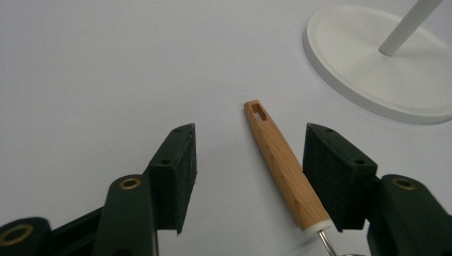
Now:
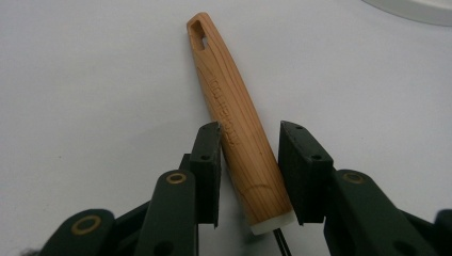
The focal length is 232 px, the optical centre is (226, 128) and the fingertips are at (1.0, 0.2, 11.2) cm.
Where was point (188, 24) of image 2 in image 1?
[246, 104]
